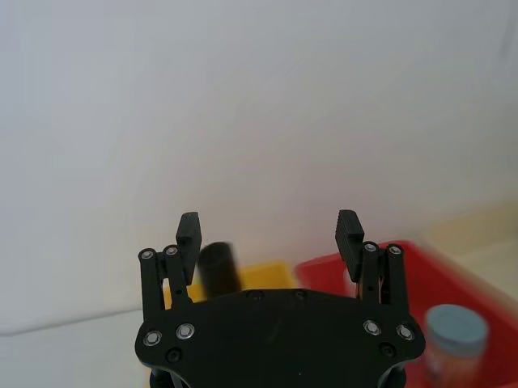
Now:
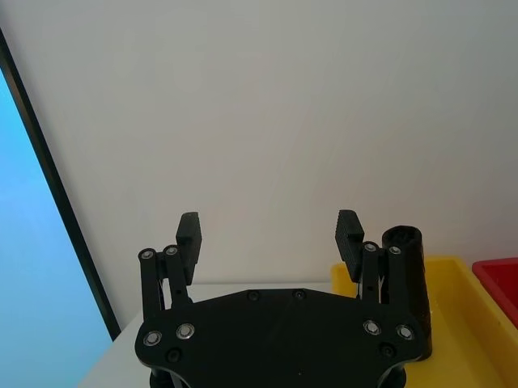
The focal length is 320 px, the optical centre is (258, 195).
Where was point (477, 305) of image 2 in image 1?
hidden
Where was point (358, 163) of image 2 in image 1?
[181, 175]
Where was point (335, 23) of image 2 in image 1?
[142, 23]
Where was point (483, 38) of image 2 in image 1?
[287, 56]
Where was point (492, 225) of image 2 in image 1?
[311, 230]
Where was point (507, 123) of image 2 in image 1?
[314, 136]
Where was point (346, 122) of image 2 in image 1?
[165, 131]
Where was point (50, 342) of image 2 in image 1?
out of view
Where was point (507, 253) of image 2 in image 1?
[324, 253]
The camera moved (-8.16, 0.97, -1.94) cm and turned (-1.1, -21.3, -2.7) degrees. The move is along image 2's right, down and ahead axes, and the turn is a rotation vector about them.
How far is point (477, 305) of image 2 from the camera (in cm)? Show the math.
In image 1: hidden, so can't triangulate
Estimated depth ≈ 40.6 cm
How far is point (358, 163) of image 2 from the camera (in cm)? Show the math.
In image 1: (181, 175)
Lens distortion: small
Corrected for the turn = (181, 175) rotated by (1.1, 21.3, 2.7) degrees = (303, 168)
Shift in x = 303 − 358 = -55 px
Pixels from centre = 303 − 258 = 45 px
Depth = (focal length × move right − pixels from centre × move ahead) ÷ shift = (320 × (-8.16) − 45 × (-1.94)) ÷ (-55) = (-2611.2 − (-87.3)) ÷ (-55) = -2523.9 ÷ (-55) = 45.9 cm
